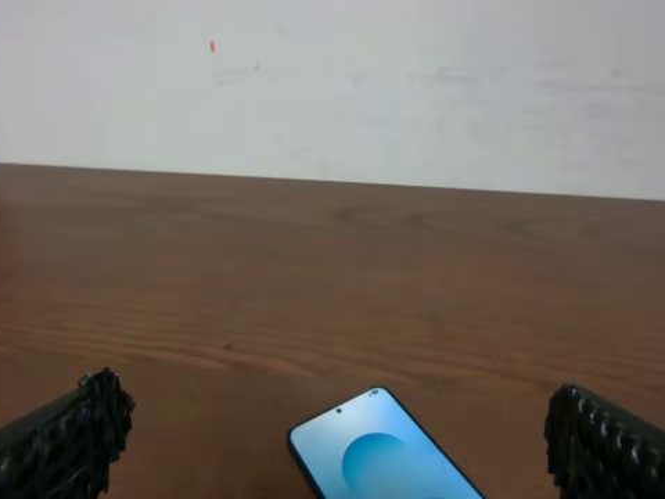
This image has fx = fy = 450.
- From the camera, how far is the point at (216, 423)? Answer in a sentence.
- The estimated depth of the point at (216, 423) from the camera is 28.5 centimeters.
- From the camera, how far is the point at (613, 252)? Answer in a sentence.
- The estimated depth of the point at (613, 252) from the camera is 48.2 centimeters.
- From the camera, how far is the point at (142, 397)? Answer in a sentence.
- The estimated depth of the point at (142, 397) from the camera is 30.0 centimeters.
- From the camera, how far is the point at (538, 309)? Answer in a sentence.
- The estimated depth of the point at (538, 309) from the camera is 39.3 centimeters.
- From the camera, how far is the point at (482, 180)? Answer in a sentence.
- The estimated depth of the point at (482, 180) from the camera is 61.0 centimeters.
